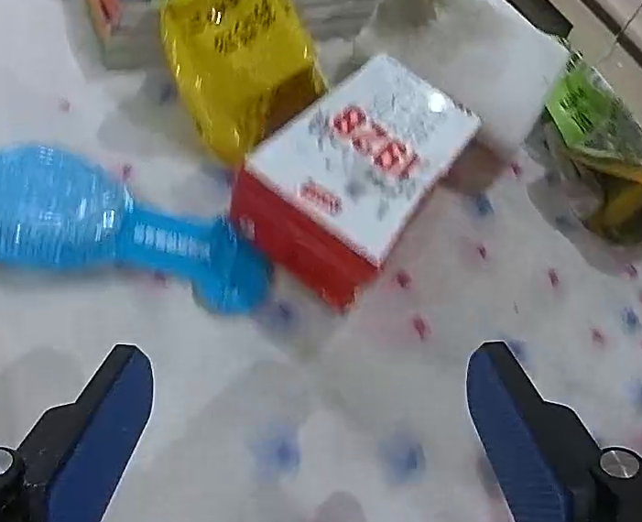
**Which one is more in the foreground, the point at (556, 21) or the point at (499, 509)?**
point at (499, 509)

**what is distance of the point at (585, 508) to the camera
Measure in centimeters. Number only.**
7.0

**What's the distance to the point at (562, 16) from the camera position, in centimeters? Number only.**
108.1

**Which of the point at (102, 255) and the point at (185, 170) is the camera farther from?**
point at (185, 170)

